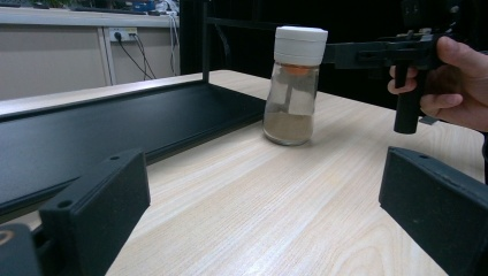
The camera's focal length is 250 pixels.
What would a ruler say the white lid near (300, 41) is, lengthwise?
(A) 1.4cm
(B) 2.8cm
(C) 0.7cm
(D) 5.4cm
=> D
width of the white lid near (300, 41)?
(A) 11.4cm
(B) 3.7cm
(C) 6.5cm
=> B
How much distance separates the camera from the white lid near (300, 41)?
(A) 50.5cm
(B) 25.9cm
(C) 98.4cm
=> B
